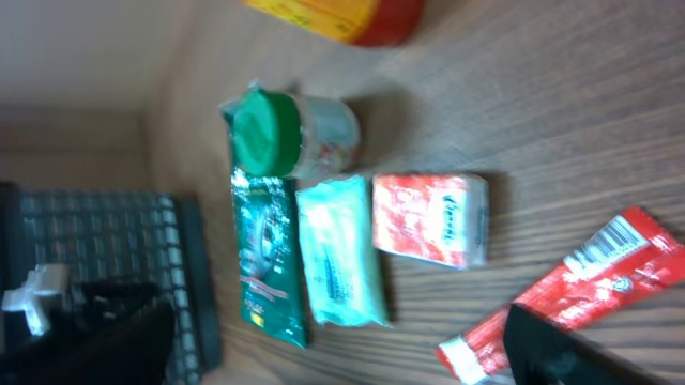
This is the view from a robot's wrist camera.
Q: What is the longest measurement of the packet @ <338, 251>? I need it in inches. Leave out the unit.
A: 4.9
